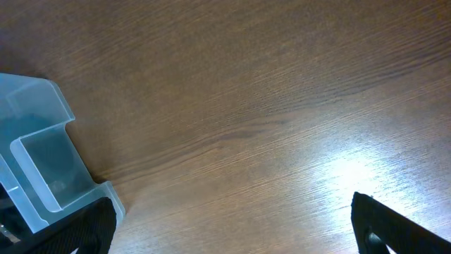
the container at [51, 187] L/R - left
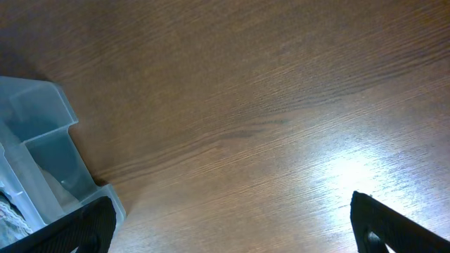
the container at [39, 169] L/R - left
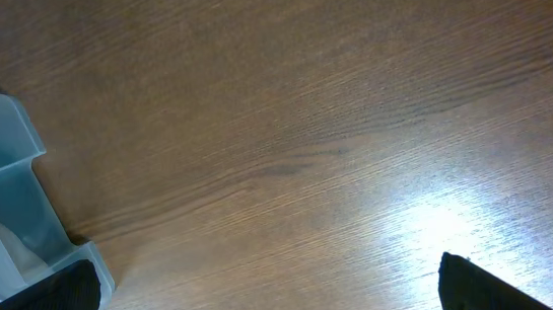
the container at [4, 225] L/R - left
